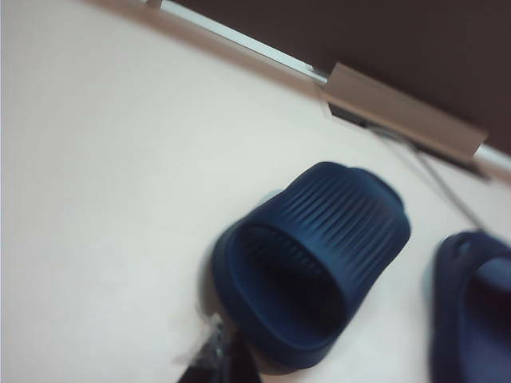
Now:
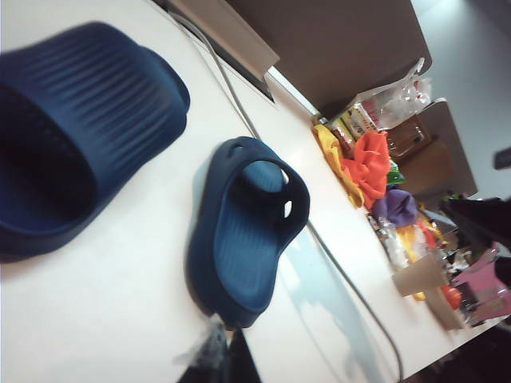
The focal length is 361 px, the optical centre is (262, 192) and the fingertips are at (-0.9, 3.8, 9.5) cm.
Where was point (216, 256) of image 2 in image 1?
[465, 369]
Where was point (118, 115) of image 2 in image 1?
[353, 236]
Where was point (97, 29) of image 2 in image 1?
[326, 169]
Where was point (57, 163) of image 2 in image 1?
[311, 285]
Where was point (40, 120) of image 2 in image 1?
[299, 251]
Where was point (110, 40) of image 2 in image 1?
[337, 175]
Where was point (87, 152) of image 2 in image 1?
[335, 273]
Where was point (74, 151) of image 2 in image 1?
[326, 274]
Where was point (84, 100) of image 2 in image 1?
[326, 229]
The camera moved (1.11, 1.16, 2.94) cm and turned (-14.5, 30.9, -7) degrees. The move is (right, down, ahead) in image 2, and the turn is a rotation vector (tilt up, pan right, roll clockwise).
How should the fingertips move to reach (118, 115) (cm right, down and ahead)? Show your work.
Match in image 1: (353, 236)
Lens distortion: small
Corrected for the turn = (353, 236) rotated by (14.5, -30.9, 7) degrees = (152, 141)
Disparity in x = 152 - 118 = 34 px
Pixels from centre = 152 - 262 = -110 px
Depth = (focal length * move right - pixels from centre * move ahead) / disparity = (361 * 1.11 - (-110) * 2.94) / 34 = (400.71 - (-323.4)) / 34 = 724.11 / 34 = 21.3 cm
Right of the camera = (x - centre x) * depth / focal length = (118 - 262) * 21.3 / 361 = -8.5 cm
Down from the camera = (y - centre y) * depth / focal length = (115 - 192) * 21.3 / 361 = -4.5 cm
From the fingertips = (right, down, depth) - fingertips = (-8.5, -4.5, 21.3) - (-0.9, 3.8, 9.5) = (-7.6, -8.3, 11.8) cm
Between the fingers? no
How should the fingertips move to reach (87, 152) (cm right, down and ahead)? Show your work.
Match in image 1: (335, 273)
Lens distortion: small
Corrected for the turn = (335, 273) rotated by (14.5, -30.9, 7) degrees = (129, 176)
Disparity in x = 129 - 87 = 42 px
Pixels from centre = 129 - 262 = -133 px
Depth = (focal length * move right - pixels from centre * move ahead) / disparity = (361 * 1.11 - (-133) * 2.94) / 42 = (400.71 - (-391.02)) / 42 = 791.73 / 42 = 18.9 cm
Right of the camera = (x - centre x) * depth / focal length = (87 - 262) * 18.9 / 361 = -9.2 cm
Down from the camera = (y - centre y) * depth / focal length = (152 - 192) * 18.9 / 361 = -2.1 cm
From the fingertips = (right, down, depth) - fingertips = (-9.2, -2.1, 18.9) - (-0.9, 3.8, 9.5) = (-8.3, -5.9, 9.4) cm
Between the fingers? no
